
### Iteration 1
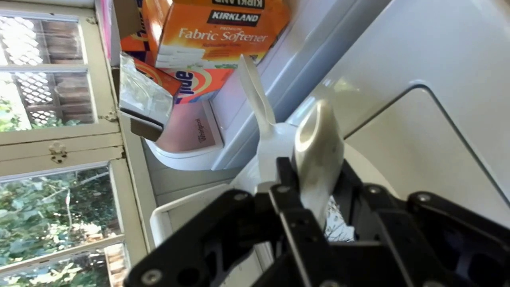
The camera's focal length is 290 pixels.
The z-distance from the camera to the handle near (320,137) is 0.144 meters.
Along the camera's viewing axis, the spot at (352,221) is 0.139 meters out.
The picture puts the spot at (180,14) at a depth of 0.364 meters.

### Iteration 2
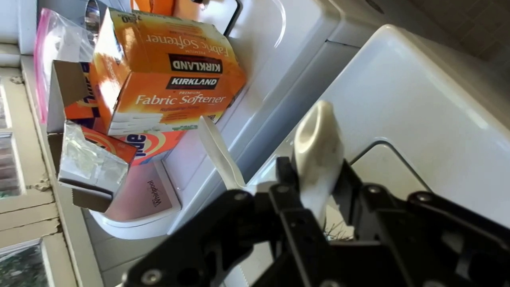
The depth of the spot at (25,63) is 1.100 meters.
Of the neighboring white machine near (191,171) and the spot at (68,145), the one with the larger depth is the neighboring white machine near (191,171).

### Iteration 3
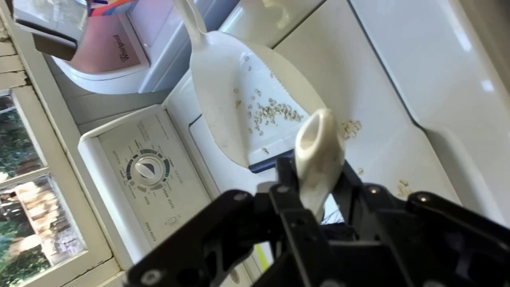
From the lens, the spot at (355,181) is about 0.138 meters away.
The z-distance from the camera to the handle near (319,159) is 0.147 meters.
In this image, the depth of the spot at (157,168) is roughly 0.642 meters.
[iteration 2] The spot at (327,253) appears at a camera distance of 0.080 meters.
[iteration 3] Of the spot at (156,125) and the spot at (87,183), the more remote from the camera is the spot at (87,183).
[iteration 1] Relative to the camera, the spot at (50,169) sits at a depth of 0.851 meters.
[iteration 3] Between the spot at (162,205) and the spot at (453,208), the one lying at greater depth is the spot at (162,205).
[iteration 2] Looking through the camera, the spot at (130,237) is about 0.674 meters away.
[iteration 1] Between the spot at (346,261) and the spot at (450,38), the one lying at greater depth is the spot at (450,38).
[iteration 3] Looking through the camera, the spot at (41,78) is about 0.827 meters away.
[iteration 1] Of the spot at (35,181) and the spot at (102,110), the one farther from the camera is the spot at (102,110).
